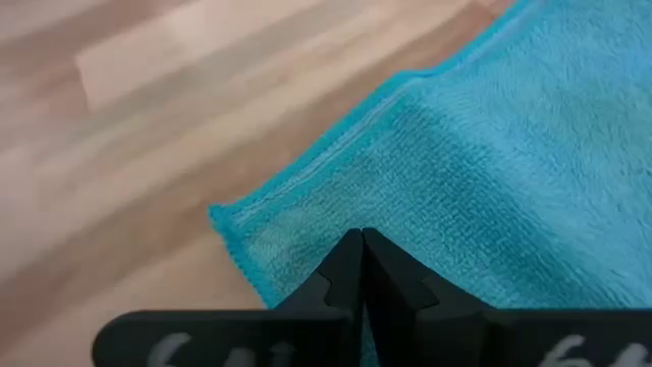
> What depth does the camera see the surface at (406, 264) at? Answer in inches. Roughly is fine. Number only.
3
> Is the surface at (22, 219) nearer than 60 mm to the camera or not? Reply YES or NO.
NO.
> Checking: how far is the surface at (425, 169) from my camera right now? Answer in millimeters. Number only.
113
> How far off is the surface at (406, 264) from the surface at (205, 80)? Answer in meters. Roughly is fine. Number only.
0.12
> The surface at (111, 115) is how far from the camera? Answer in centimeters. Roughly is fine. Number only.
14
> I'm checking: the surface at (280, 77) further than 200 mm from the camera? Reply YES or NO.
NO.
